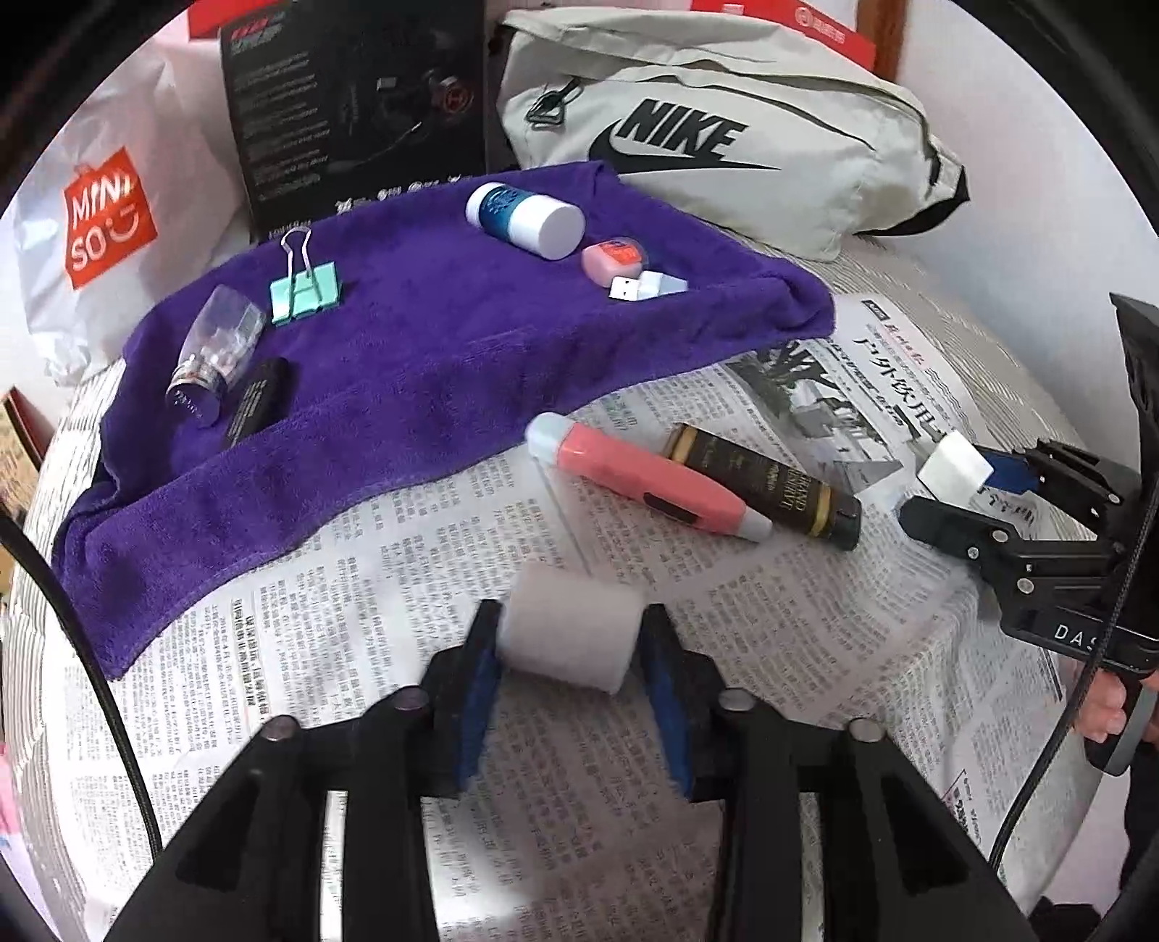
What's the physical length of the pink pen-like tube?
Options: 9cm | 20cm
9cm
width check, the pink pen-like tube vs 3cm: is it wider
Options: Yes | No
No
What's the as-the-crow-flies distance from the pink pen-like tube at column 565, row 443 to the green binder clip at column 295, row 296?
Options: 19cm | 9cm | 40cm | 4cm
19cm
